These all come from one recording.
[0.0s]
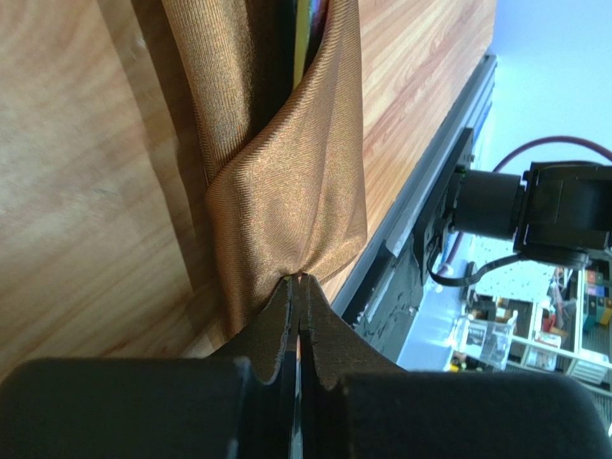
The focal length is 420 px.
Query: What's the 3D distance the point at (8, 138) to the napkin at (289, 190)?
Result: about 7.2 cm
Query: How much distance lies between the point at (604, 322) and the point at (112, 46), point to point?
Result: about 507.3 cm
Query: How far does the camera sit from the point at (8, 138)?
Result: about 6.9 cm
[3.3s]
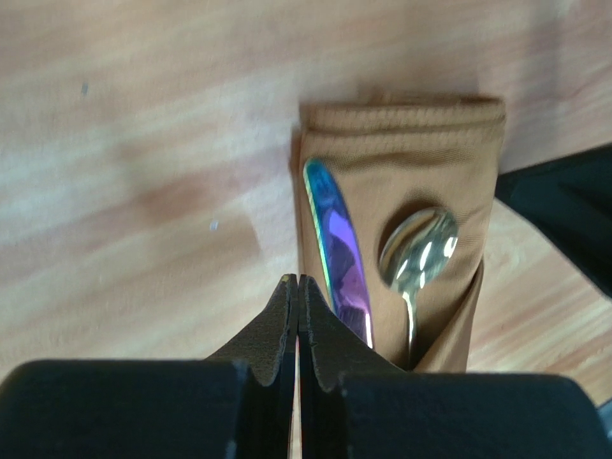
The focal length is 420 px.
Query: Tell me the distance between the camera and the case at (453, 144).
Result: about 18.0 cm
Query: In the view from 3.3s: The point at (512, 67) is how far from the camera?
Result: about 19.6 cm
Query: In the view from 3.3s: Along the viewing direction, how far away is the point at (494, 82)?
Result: about 19.5 cm
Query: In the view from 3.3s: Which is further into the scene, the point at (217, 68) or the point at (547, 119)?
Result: the point at (547, 119)
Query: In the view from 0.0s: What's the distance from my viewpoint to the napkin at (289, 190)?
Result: about 12.5 cm
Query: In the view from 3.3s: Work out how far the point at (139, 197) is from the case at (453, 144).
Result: about 13.0 cm
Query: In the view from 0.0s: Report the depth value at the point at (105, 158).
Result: about 8.6 cm
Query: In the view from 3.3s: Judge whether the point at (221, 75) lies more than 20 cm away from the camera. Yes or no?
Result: no
